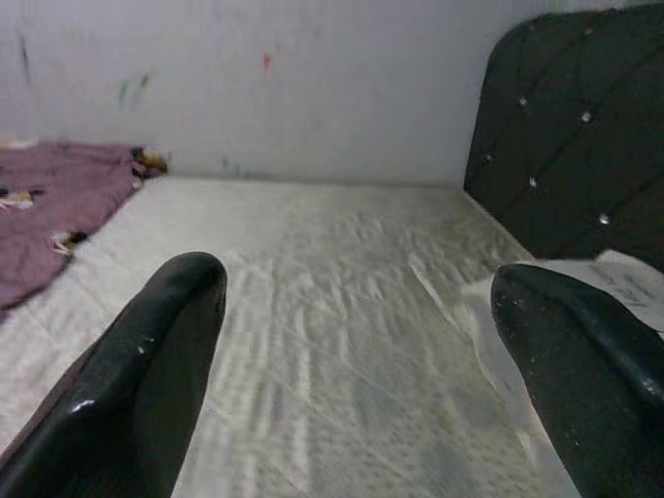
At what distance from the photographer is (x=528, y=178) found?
107.1 cm

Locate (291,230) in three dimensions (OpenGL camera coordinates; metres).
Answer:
(-0.111, 0.044, -1.087)

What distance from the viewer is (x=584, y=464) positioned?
0.071m

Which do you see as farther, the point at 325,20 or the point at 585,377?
the point at 325,20

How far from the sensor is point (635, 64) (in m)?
0.766

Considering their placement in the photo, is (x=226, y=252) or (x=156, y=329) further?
(x=226, y=252)

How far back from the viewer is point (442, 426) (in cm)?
57.2

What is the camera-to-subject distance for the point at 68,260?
0.890m

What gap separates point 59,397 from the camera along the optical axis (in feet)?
0.190

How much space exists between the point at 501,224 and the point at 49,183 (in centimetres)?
128.6

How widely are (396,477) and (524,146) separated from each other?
902 mm

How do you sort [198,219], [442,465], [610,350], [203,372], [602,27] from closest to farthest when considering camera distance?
1. [610,350]
2. [203,372]
3. [442,465]
4. [602,27]
5. [198,219]

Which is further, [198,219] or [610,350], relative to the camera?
[198,219]

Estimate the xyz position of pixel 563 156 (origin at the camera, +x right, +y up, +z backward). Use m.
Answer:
(0.515, 0.206, -0.939)

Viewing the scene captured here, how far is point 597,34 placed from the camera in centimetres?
87.9

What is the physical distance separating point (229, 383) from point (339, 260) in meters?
0.421

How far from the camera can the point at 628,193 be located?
0.765m

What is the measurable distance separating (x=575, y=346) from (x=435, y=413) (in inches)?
22.49

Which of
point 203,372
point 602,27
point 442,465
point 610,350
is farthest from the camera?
point 602,27

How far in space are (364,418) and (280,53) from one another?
110.3 cm

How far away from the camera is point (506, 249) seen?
3.483 feet

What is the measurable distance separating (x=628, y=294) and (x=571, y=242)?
329mm

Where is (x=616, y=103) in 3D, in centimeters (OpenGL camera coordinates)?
(53.8, 27.5, -79.6)
